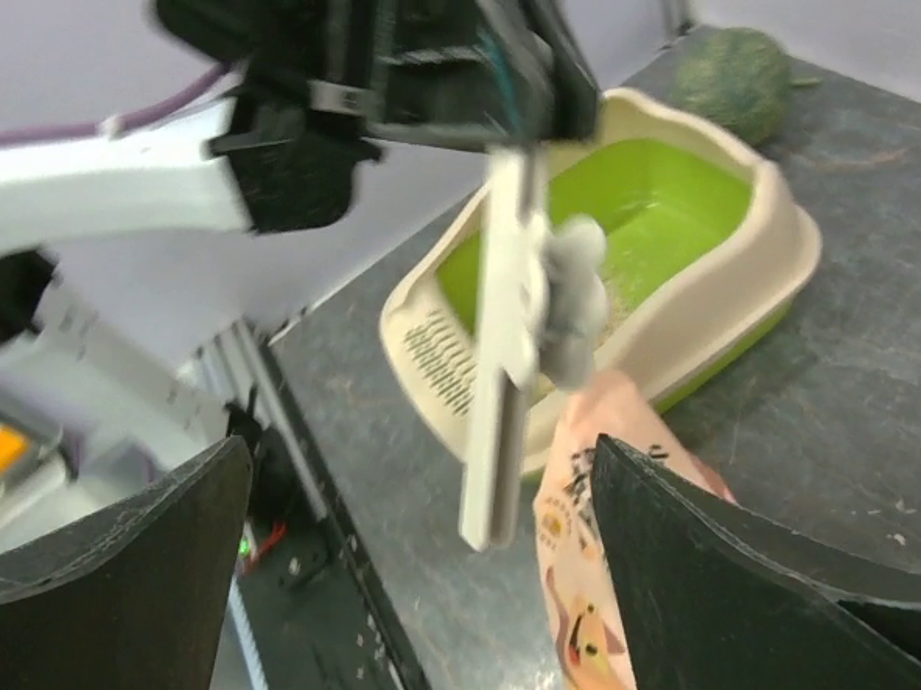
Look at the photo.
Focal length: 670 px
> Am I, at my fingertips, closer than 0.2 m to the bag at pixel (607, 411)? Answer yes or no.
no
